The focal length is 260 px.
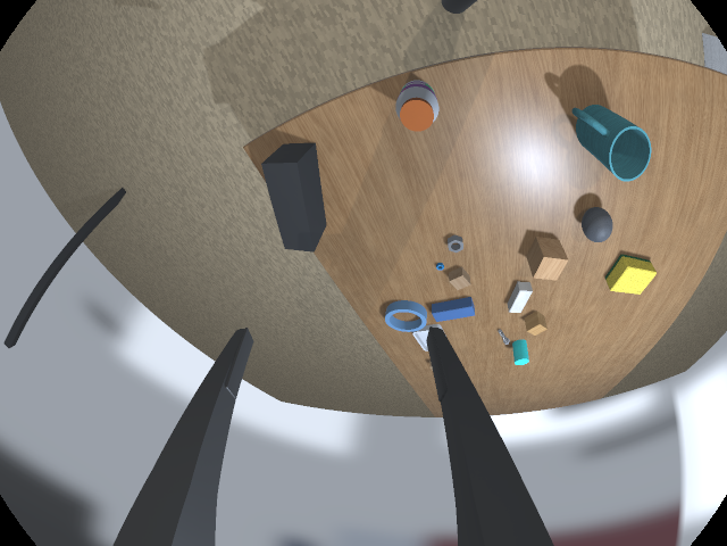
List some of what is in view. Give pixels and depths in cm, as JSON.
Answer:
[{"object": "cube", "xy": [546, 258], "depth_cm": 35.0}, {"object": "bottle", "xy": [417, 108], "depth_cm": 19.4}, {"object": "nut", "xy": [454, 240], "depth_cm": 41.2}, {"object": "ball", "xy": [596, 224], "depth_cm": 28.3}, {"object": "block", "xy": [297, 195], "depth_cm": 33.6}, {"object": "mug", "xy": [602, 143], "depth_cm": 18.6}]

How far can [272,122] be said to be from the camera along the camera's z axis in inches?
38.69

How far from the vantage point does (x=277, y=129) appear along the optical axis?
334 mm

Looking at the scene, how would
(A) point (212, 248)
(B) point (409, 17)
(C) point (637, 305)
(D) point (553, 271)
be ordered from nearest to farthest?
(D) point (553, 271)
(C) point (637, 305)
(B) point (409, 17)
(A) point (212, 248)

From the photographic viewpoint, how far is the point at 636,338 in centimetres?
52.2

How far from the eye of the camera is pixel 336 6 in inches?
23.13

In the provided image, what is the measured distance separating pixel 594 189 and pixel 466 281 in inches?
11.26

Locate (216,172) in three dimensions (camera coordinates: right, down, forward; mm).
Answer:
(-803, -549, 1221)

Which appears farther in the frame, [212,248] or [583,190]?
[212,248]

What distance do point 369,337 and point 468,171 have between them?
6.571ft

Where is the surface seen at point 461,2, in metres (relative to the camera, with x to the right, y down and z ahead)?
(0.255, -0.699, 0.394)

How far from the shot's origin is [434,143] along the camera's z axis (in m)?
0.315

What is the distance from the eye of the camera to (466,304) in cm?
51.9

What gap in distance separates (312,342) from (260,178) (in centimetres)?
176.4

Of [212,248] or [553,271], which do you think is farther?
[212,248]

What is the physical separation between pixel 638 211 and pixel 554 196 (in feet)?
0.648

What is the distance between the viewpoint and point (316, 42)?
70.6 centimetres

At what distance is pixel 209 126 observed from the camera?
101.5 cm
